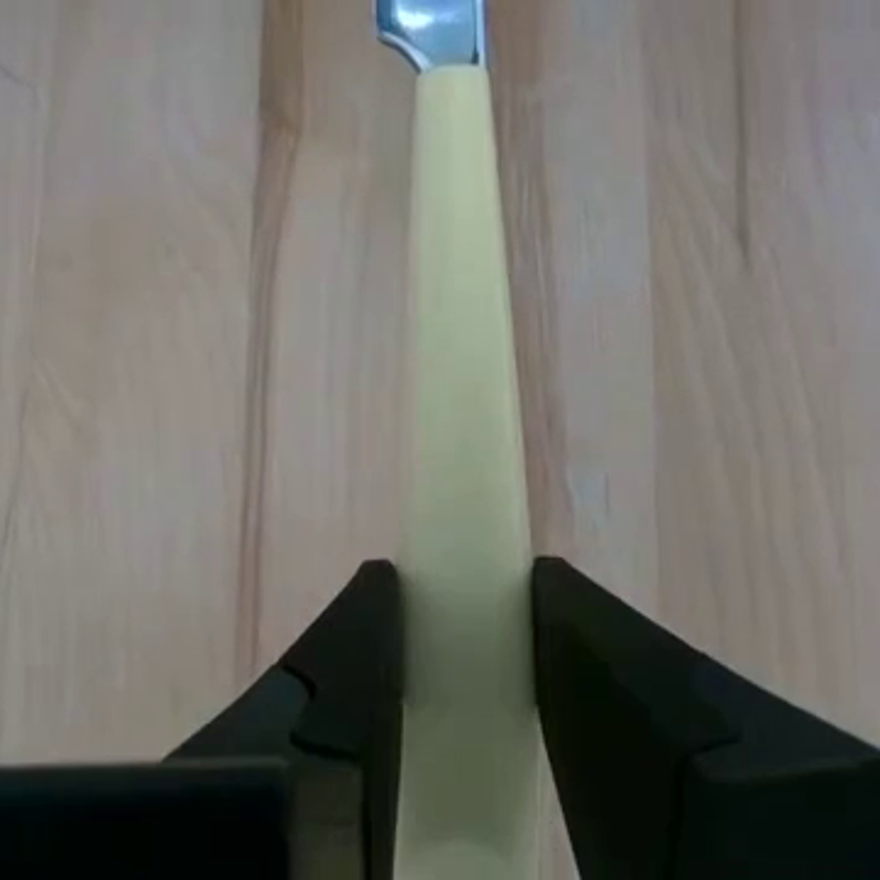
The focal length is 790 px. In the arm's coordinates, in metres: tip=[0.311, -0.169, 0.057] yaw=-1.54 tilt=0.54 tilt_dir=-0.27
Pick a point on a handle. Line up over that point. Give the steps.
Handle: pixel (465, 553)
Where the gripper would land: (456, 587)
Offset right in the image ≈ -0.002 m
Offset up in the image ≈ 0.004 m
Image right, in the arm's axes = (cos(yaw), sin(yaw)) = (cos(-1.54), sin(-1.54)) = (0.031, -1.000)
Image up, in the arm's axes = (-sin(yaw), cos(yaw)) = (1.000, 0.031)
Move = offset right × image right + offset up × image up = -0.002 × (0.031, -1.000) + 0.004 × (1.000, 0.031) = (0.004, 0.002) m
Target = tip + move = (0.311, -0.169) + (0.004, 0.002) = (0.315, -0.167) m
Length of the move = √(0.004² + 0.002²) = 0.004 m
Lined up before the move (within 0.02 m)? 0.004 < 0.02, so yes
